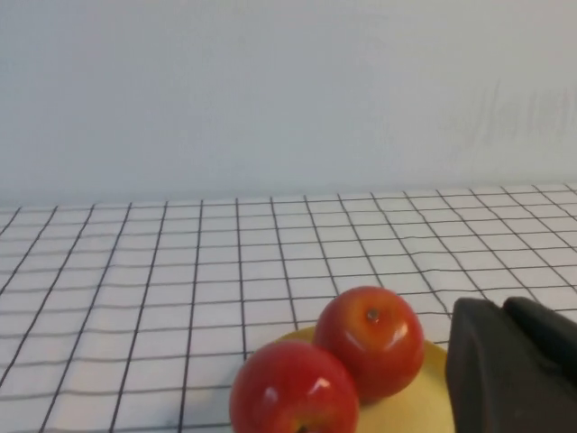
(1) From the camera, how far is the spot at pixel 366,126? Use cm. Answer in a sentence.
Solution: In this image, the depth of the spot at pixel 366,126 is roughly 73.9cm.
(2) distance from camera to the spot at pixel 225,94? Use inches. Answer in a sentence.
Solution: The spot at pixel 225,94 is at a depth of 27.5in.
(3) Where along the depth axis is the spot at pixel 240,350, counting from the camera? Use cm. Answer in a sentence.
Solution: Seen from the camera, the spot at pixel 240,350 lies at a depth of 47.2cm.
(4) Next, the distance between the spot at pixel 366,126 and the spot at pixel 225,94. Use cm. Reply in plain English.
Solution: Straight-line distance, the spot at pixel 366,126 to the spot at pixel 225,94: 19.4cm.
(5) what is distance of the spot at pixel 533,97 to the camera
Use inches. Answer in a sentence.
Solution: The distance between the lens and the spot at pixel 533,97 is 29.4in.
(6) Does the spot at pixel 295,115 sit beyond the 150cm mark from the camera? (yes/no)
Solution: no
